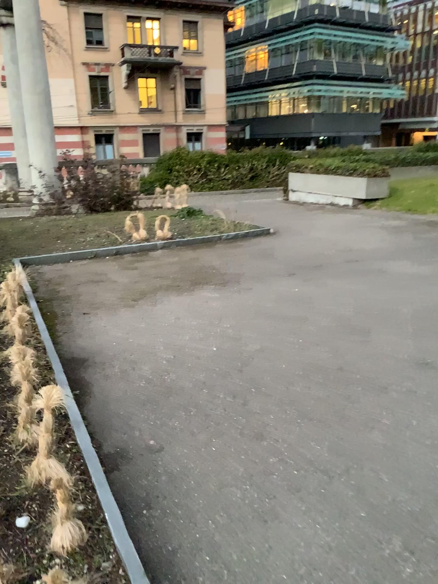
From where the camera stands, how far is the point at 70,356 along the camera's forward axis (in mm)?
3367

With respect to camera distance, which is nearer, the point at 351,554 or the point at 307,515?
the point at 351,554

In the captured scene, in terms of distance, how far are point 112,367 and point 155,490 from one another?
4.10 feet

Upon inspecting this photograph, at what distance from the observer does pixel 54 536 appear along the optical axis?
1774mm

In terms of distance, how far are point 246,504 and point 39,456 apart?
0.91 m

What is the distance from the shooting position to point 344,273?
4957 mm

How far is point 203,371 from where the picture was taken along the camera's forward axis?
10.2 ft

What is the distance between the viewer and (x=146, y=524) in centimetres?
190

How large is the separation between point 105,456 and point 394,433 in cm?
141

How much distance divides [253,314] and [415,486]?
2116 millimetres

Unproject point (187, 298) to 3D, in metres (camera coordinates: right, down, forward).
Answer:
(-0.28, 0.12, 4.44)

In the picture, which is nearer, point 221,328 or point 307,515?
point 307,515

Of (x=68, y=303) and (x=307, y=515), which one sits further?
(x=68, y=303)

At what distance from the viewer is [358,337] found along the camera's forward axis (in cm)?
351

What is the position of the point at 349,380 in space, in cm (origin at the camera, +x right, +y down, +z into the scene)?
(79, 58, 292)

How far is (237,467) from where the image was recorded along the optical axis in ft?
7.24

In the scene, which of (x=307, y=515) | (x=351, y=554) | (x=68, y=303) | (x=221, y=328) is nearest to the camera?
(x=351, y=554)

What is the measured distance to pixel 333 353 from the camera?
3.29 metres

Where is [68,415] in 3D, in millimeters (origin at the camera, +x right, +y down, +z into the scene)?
(-706, 612, 2285)

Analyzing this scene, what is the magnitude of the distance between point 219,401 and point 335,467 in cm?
79

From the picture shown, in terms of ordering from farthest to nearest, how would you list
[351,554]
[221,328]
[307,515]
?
1. [221,328]
2. [307,515]
3. [351,554]

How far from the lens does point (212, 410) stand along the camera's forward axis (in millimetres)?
2668

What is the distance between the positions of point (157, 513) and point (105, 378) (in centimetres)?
124
